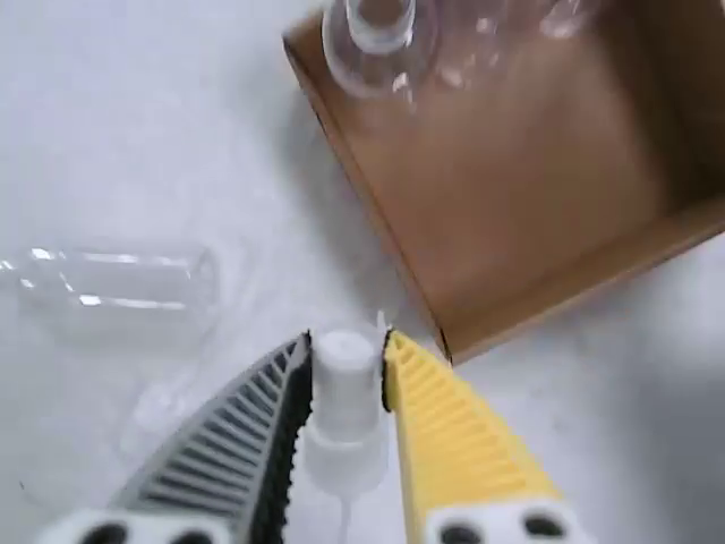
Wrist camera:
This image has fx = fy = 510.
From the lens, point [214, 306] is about 10.8 inches away.
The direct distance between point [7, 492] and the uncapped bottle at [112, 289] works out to 5.5 inches.
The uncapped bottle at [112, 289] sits 10.9 inches from the camera.
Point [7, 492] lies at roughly 11.6 inches from the camera.
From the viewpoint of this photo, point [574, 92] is 9.7 inches away.
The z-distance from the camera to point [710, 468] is 10.6 inches.
